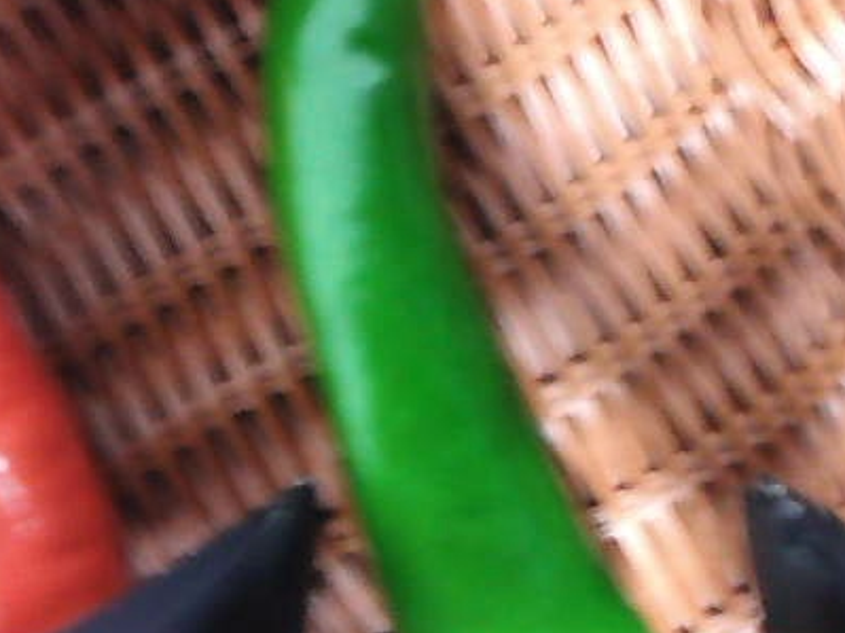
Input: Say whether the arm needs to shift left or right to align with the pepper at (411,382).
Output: left
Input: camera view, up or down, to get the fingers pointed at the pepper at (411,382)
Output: up
